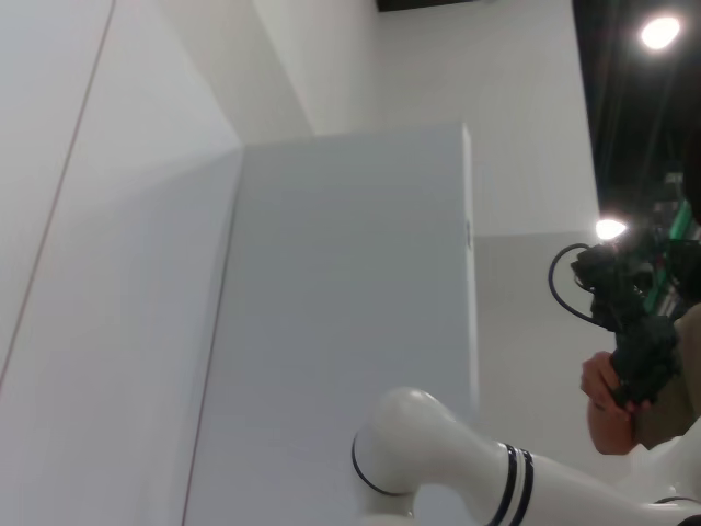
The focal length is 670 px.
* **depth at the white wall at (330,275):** 102 centimeters
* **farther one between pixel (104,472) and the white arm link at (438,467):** Pixel (104,472)
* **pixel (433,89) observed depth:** 250 centimeters
